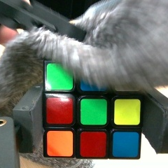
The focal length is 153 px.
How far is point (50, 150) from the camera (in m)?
0.09
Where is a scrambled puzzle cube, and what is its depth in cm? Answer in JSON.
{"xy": [92, 121], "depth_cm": 8.5}
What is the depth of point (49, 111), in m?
0.09
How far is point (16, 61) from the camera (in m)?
0.11
